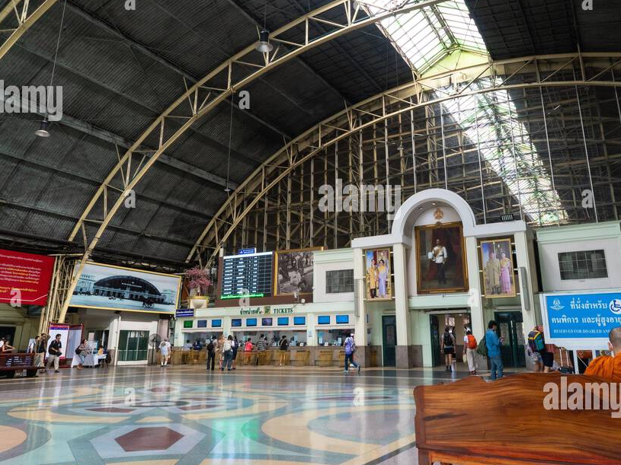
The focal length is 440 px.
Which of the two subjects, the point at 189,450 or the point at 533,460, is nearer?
the point at 533,460

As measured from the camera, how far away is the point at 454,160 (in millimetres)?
28917

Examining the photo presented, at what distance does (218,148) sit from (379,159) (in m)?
10.9

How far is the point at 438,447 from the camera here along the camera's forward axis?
9.39 feet

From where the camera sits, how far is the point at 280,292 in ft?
88.0

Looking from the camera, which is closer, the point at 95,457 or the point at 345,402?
the point at 95,457

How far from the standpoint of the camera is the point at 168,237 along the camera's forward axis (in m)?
32.0

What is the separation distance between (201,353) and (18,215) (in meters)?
12.2

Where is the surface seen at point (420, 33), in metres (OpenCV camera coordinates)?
(6.82, -12.13, 26.29)

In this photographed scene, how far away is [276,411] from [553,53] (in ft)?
83.0

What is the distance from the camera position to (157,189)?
1157 inches

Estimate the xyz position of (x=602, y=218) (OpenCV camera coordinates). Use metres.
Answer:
(19.66, -0.92, 27.57)

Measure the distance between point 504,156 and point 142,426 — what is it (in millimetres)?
27881

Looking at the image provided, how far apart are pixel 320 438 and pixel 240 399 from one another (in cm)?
445

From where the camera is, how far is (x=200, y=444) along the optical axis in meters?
5.04

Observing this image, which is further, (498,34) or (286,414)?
(498,34)

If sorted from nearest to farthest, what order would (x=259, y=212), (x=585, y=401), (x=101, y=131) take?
(x=585, y=401)
(x=101, y=131)
(x=259, y=212)

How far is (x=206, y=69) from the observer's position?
24.0 metres

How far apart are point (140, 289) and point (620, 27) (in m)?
31.3

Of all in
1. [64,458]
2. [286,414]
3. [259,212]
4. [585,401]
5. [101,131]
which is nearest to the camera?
[585,401]

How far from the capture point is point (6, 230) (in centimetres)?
2480

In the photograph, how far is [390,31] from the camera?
81.2 feet

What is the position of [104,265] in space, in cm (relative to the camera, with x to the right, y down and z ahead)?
(-1253, 209, 2889)
